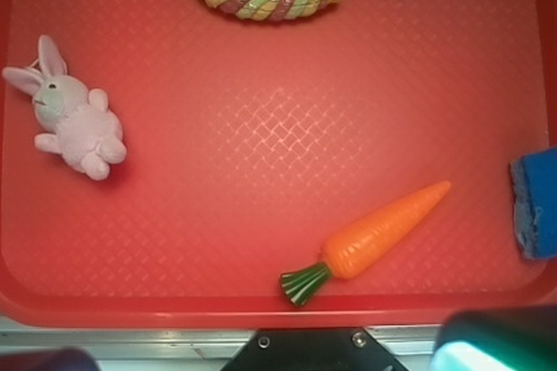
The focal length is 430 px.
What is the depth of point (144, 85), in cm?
27.8
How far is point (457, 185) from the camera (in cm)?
28.3
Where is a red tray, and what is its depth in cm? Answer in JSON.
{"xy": [260, 137], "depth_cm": 28.0}
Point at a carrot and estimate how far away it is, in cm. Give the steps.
Pixel: (368, 245)
Opposite edges: (286, 295), (451, 185)
Apparent span = √((451 − 286)² + (295 − 185)²) = 198 px
Real span ≈ 12.8 cm
Distance from the camera = focal length × real span ÷ apparent span = 430 × 12.8 ÷ 198 = 27.8 cm
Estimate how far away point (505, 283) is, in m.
0.280
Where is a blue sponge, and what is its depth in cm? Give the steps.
Pixel: (543, 202)
Opposite edges: (538, 152), (545, 259)
Apparent span = √((545 − 538)² + (259 − 152)²) = 107 px
Real span ≈ 6.7 cm
Distance from the camera = focal length × real span ÷ apparent span = 430 × 6.7 ÷ 107 = 26.9 cm
